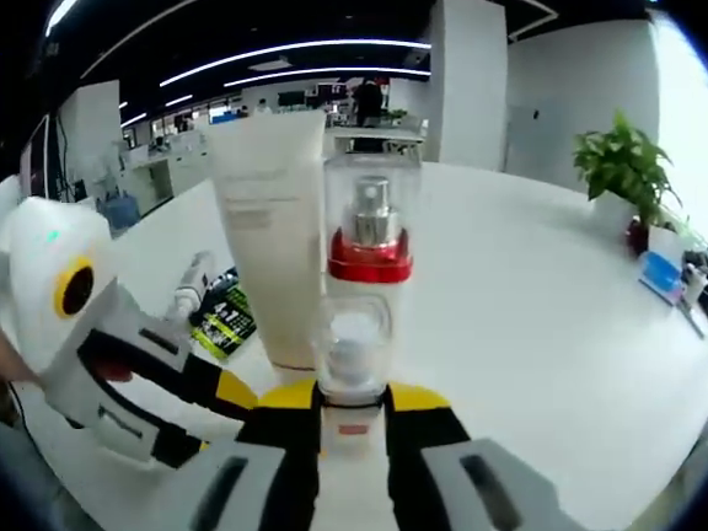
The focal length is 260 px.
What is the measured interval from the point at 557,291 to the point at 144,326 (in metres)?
0.441

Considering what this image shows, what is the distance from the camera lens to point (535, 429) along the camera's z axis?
0.446ft

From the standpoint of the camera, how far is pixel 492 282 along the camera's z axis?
0.302 m

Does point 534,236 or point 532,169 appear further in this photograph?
point 532,169

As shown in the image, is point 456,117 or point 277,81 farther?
point 277,81

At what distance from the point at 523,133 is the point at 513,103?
0.391 m

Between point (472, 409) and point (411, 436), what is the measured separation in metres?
0.138

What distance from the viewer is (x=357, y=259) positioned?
107 millimetres

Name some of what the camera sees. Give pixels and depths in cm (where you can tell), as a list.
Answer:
- white tube (268,223): 11.3 cm
- white table (552,298): 26.9 cm
- red-collared pump bottle (368,241): 10.5 cm
- small clear-capped bottle (354,346)

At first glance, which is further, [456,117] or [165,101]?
[165,101]

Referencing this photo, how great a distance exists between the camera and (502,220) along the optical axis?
48.0 centimetres

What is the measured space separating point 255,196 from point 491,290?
11.26 inches

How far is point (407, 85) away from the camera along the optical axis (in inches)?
161.78

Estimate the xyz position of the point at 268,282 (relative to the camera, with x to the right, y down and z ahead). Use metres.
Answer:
(-0.044, 0.009, 0.129)

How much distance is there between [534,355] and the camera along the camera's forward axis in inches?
7.83

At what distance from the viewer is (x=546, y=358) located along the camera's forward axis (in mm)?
193

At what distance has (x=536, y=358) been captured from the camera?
0.196 m

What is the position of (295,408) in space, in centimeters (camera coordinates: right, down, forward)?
(-2.1, 5.1, 8.0)
